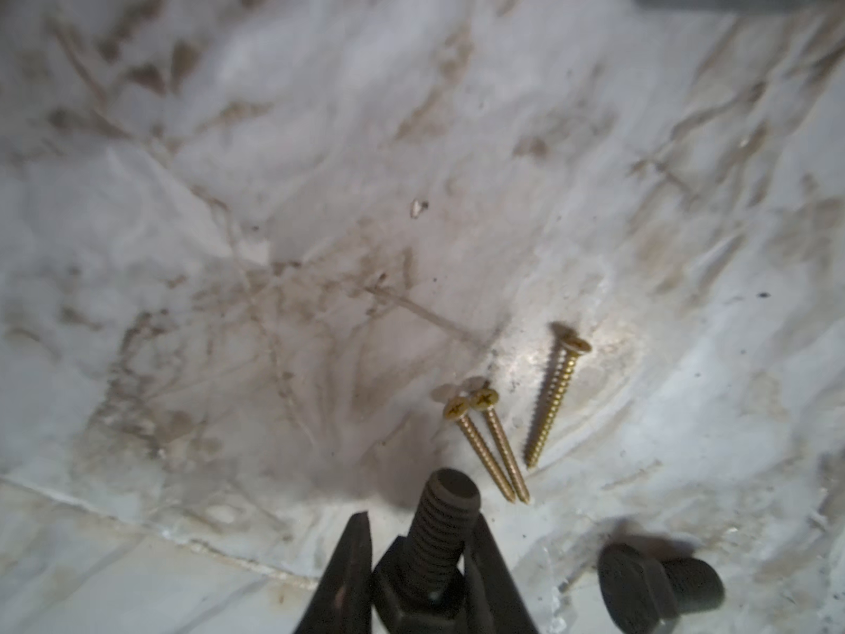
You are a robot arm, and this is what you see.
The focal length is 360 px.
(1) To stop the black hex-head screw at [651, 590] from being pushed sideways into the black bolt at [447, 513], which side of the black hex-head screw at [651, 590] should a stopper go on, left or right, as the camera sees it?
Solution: left
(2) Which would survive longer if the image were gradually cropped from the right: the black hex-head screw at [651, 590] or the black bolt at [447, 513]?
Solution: the black bolt
